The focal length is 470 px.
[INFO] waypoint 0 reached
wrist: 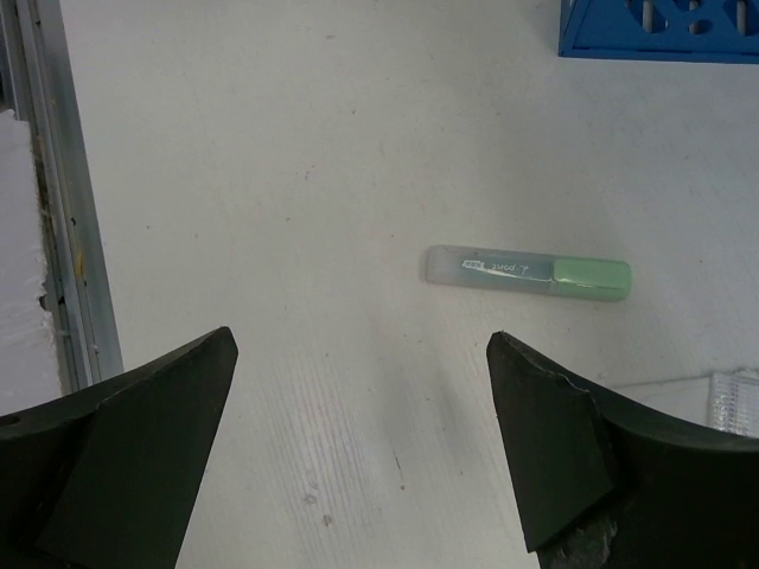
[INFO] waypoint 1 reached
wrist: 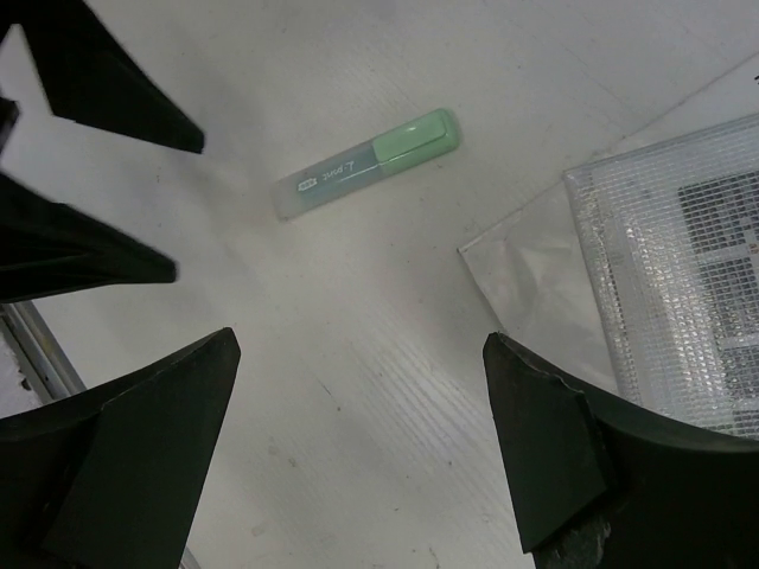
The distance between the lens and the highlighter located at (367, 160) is 26 cm.
